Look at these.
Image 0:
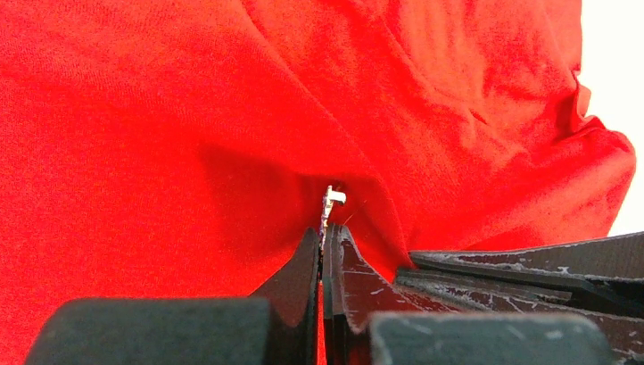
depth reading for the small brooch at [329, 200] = 150 mm.
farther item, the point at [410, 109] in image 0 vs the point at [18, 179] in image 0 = The point at [410, 109] in image 0.
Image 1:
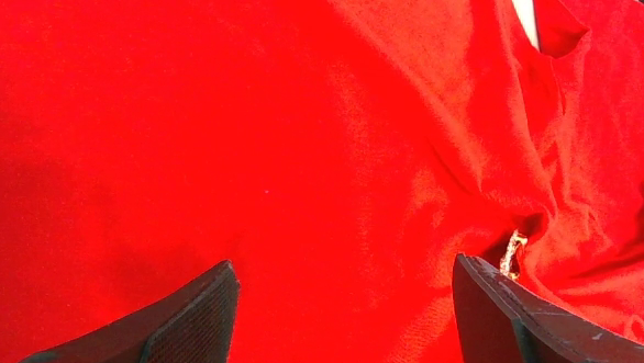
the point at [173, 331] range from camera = 94 mm.
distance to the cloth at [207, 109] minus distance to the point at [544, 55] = -95 mm.
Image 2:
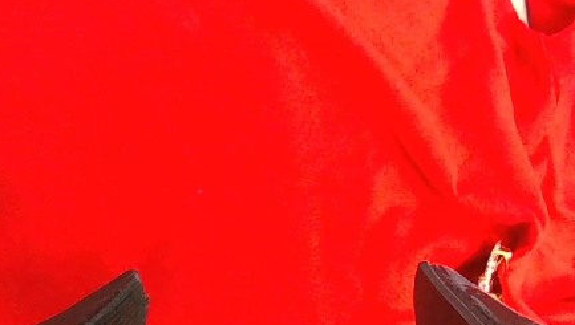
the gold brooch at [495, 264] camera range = 249 mm.
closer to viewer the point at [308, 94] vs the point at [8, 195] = The point at [8, 195].
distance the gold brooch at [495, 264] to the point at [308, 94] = 111 mm.
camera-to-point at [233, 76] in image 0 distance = 143 mm.
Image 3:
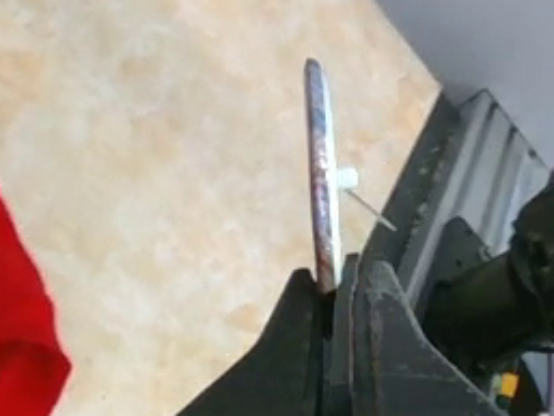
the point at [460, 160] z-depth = 734 mm.
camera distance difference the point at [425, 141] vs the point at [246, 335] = 250 mm.
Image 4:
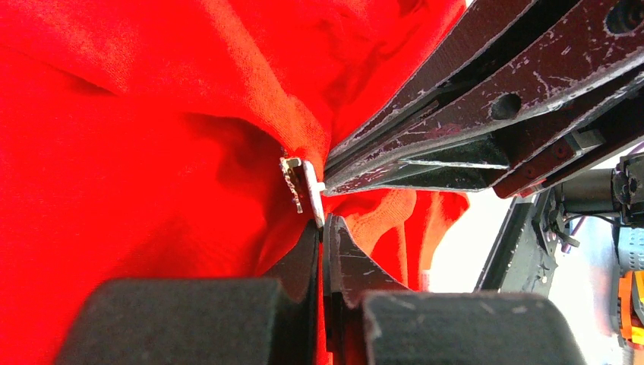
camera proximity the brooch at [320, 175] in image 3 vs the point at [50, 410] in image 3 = The brooch at [320, 175] in image 3.
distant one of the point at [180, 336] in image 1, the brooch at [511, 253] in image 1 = The brooch at [511, 253] in image 1.
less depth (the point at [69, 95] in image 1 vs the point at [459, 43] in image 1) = The point at [69, 95] in image 1.
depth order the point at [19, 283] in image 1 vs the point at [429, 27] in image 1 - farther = The point at [429, 27] in image 1.
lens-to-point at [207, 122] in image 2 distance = 205 mm.
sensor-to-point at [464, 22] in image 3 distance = 823 mm.
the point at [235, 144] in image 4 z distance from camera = 133 mm.
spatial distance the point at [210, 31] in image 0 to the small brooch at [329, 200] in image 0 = 76 mm.
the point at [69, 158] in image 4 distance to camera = 98 mm.
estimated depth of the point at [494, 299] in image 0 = 110 mm.
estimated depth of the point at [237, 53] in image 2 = 215 mm.
